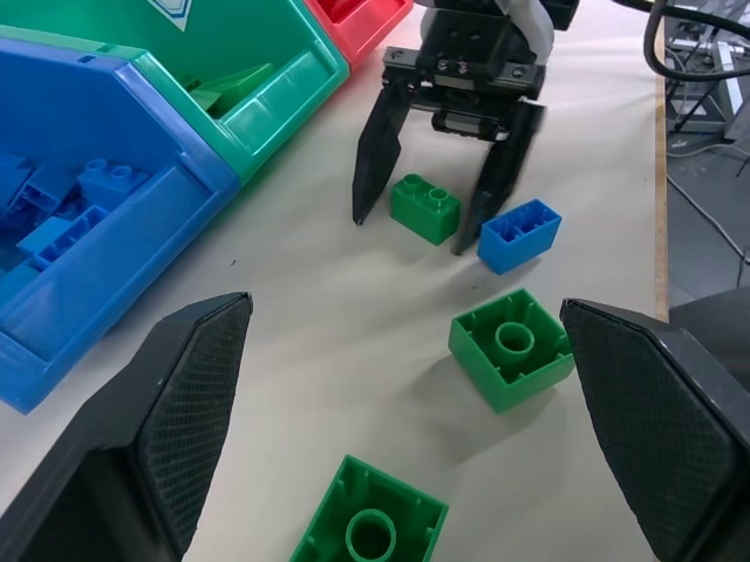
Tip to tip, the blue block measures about 3.8 cm.
